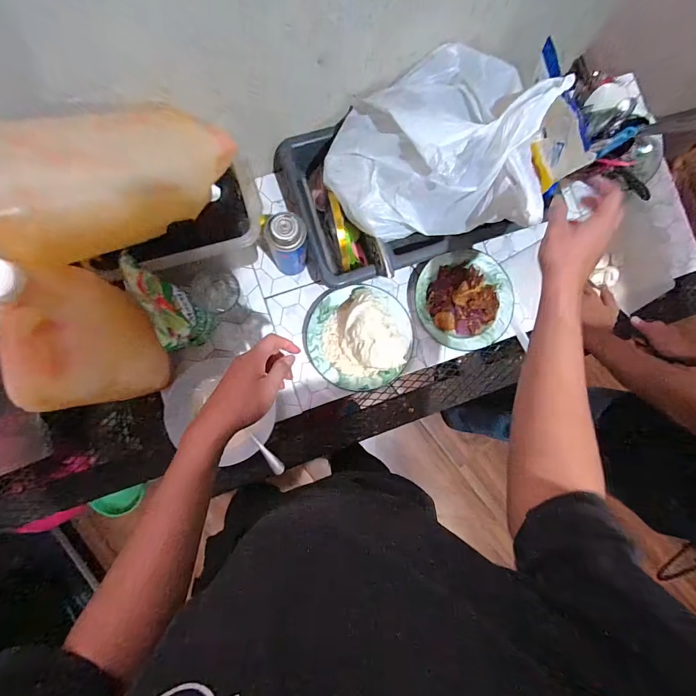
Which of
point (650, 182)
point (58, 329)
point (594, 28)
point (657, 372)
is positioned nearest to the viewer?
point (58, 329)

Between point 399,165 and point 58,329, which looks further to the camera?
point 399,165

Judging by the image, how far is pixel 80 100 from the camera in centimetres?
45.2

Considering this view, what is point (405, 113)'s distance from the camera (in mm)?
525

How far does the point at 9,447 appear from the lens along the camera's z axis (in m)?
0.61

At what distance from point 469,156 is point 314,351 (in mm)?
425

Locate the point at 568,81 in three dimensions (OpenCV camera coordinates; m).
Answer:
(0.293, -0.355, 0.471)

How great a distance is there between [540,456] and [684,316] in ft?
2.29

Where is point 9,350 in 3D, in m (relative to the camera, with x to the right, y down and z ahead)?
(-0.357, 0.003, 0.373)

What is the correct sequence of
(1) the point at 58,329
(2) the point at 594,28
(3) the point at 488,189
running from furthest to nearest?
1. (2) the point at 594,28
2. (3) the point at 488,189
3. (1) the point at 58,329

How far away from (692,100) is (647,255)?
97.0 cm

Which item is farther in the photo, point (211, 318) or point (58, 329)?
point (211, 318)

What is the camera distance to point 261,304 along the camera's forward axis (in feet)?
2.41

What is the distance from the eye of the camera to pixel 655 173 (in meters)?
0.80

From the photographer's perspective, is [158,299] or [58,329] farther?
[158,299]

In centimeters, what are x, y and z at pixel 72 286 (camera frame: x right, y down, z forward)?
(-33.7, -7.5, 43.3)

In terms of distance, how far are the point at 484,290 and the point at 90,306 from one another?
0.69m

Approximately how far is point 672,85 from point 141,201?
1901 mm

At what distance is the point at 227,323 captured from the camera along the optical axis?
71.2cm

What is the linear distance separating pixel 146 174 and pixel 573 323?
23.38 inches

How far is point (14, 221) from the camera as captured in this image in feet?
1.24

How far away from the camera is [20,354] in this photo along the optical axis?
1.246ft

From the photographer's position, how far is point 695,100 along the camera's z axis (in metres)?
1.27
